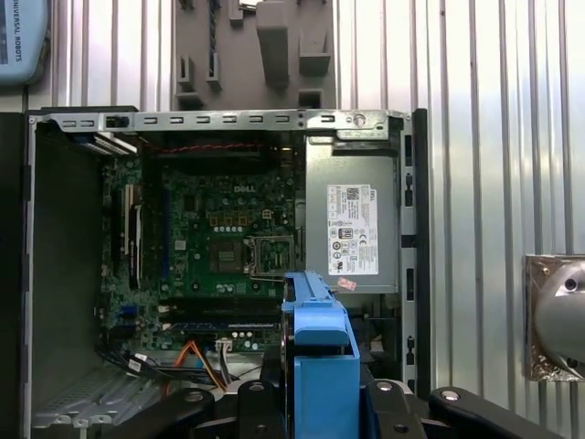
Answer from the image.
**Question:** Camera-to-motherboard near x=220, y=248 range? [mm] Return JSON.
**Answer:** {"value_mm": 452}

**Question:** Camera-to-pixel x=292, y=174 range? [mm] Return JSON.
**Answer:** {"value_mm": 456}

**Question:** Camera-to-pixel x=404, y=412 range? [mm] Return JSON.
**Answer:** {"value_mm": 98}

